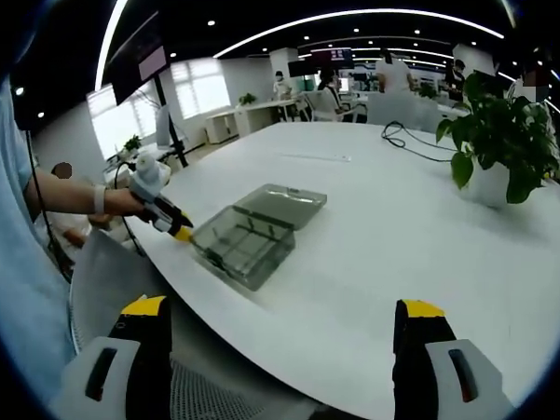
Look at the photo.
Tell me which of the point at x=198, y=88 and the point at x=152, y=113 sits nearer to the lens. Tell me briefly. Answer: It looks like the point at x=152, y=113 is nearer.
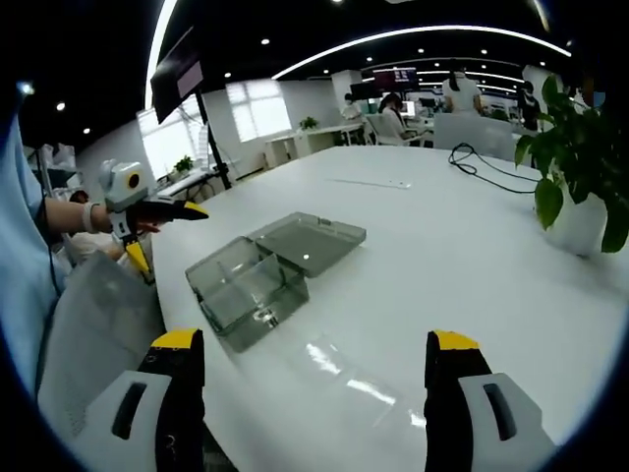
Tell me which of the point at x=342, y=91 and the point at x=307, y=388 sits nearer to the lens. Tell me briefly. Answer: It looks like the point at x=307, y=388 is nearer.
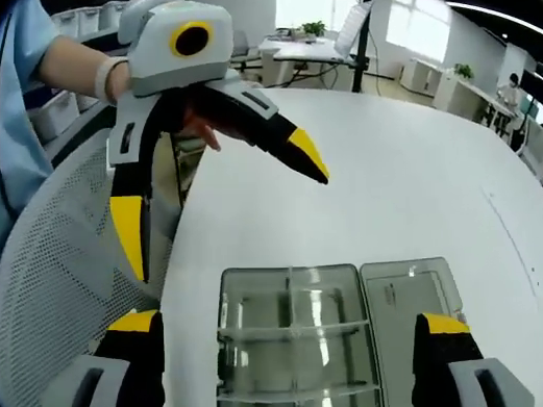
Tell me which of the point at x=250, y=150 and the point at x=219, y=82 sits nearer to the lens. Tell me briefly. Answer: It looks like the point at x=219, y=82 is nearer.
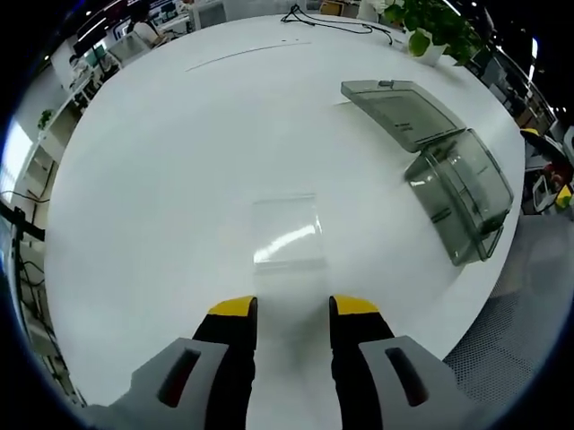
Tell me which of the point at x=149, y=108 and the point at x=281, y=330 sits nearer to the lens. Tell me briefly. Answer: It looks like the point at x=281, y=330 is nearer.
